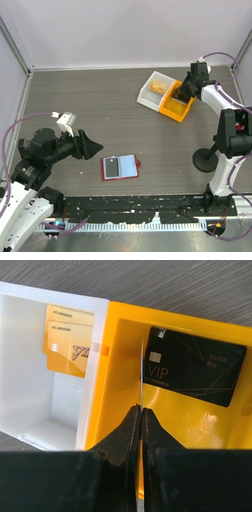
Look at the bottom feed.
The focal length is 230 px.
[request] Estimate how far from the lens the black VIP card at pixel <194, 367> is. [m]
[reply] Roughly 0.196 metres
[request] Is it the surface at <20, 391> or the surface at <3, 449> that's farther from the camera?
[reply] The surface at <3, 449>
[request] For this image, determine the depth of the orange bin at pixel <215, 418>. [m]
[reply] Roughly 0.212 metres
[request] Can you tell if the white bin at pixel <22, 392> is more than 0.5 metres away from the camera? True or false?
[reply] False
[request] the depth at the surface at <67, 360>, in m?
[reply] Roughly 0.250 metres
[request] Compare the depth of the surface at <86, 284> and the surface at <112, 358>; which is closer to the camera?
[reply] The surface at <112, 358>
